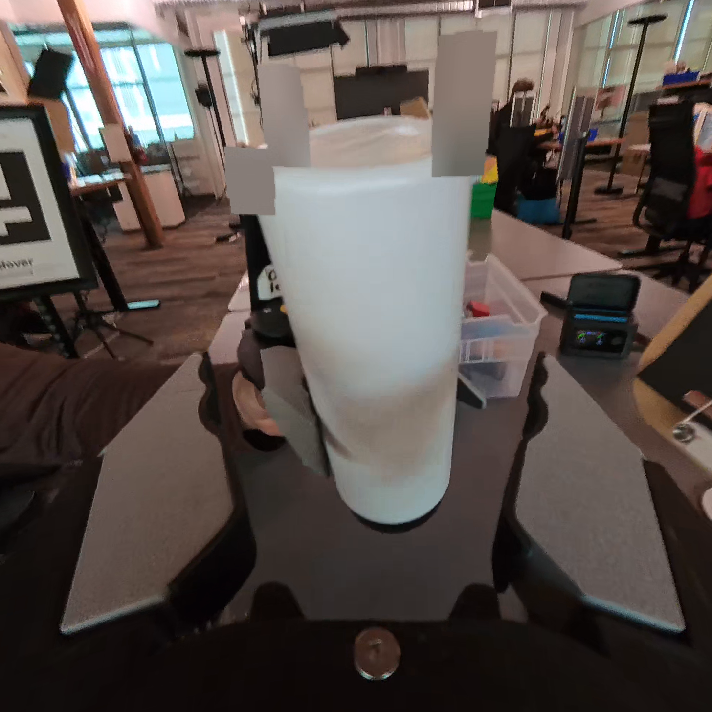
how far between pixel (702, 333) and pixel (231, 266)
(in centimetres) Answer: Looks like 400.9 centimeters.
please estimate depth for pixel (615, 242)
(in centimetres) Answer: Depth: 358.5 centimeters.
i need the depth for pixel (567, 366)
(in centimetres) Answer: The camera is 46.5 centimeters from pixel (567, 366).
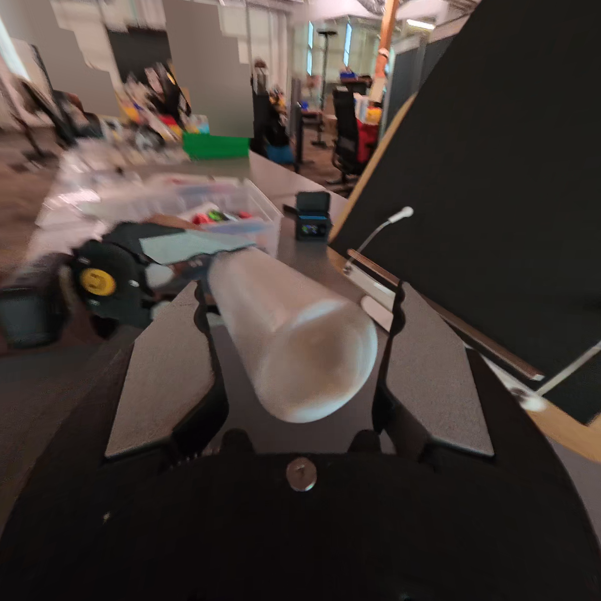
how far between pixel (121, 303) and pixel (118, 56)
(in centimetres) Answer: Looks like 695.7 centimeters.
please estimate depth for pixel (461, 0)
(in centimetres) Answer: Depth: 453.2 centimeters.
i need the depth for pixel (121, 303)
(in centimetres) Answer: The camera is 24.2 centimeters from pixel (121, 303).
